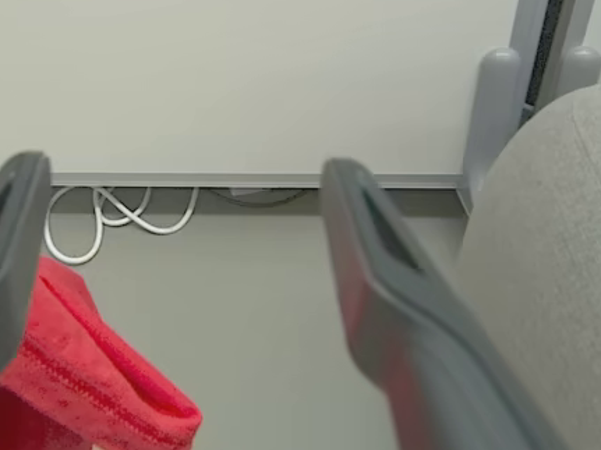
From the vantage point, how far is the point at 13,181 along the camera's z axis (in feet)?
0.298

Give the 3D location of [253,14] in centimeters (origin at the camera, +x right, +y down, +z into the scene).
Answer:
(-4.9, -21.7, 68.5)

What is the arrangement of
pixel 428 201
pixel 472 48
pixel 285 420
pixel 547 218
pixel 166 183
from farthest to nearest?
pixel 428 201
pixel 166 183
pixel 472 48
pixel 285 420
pixel 547 218

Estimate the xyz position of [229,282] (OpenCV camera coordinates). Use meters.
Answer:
(-0.084, 0.065, 0.793)

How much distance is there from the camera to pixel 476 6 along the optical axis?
69.6 centimetres

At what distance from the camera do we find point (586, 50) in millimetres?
734

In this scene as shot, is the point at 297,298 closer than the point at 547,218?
No

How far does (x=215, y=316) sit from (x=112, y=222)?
208 millimetres

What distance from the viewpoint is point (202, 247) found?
0.834 meters

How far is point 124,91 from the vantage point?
2.410 feet

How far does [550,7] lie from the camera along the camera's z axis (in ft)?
2.354

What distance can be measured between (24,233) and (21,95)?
720 mm

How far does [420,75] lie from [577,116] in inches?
12.00

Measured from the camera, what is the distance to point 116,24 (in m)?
0.682

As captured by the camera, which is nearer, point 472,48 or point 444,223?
point 472,48

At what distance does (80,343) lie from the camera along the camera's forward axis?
0.212 m

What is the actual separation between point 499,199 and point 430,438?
428mm

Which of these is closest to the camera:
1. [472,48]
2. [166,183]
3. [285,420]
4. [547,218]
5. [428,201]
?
[547,218]

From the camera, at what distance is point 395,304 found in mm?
81

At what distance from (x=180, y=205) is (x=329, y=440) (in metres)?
0.371

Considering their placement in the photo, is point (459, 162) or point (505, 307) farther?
point (459, 162)

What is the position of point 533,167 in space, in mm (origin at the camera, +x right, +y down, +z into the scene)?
(145, -37, 455)

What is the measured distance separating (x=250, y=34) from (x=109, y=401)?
54.6cm
